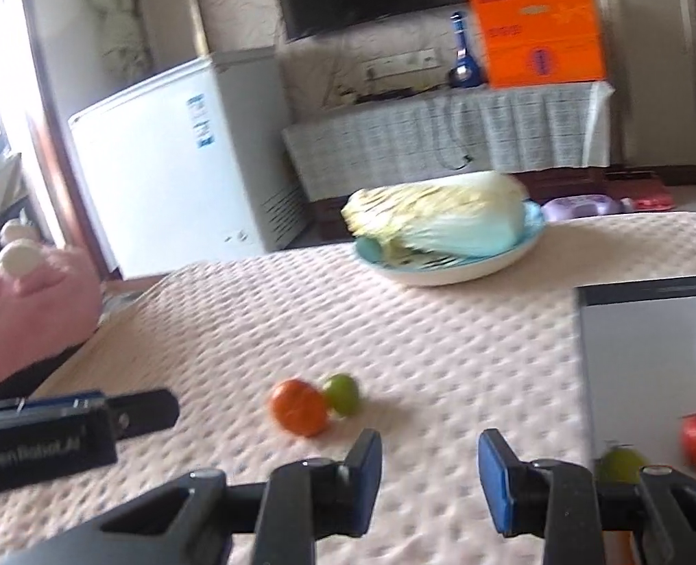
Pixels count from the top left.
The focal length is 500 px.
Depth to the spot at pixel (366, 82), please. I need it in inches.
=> 85.3 inches
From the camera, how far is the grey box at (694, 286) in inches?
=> 11.7 inches
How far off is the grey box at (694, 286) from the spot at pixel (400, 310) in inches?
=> 10.0 inches
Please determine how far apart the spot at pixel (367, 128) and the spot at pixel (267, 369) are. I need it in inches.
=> 61.5 inches
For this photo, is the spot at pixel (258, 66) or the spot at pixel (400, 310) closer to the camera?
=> the spot at pixel (400, 310)
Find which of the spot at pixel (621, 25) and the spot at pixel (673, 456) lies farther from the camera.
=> the spot at pixel (621, 25)
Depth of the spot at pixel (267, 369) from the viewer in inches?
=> 16.8 inches
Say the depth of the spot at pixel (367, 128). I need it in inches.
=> 72.6 inches
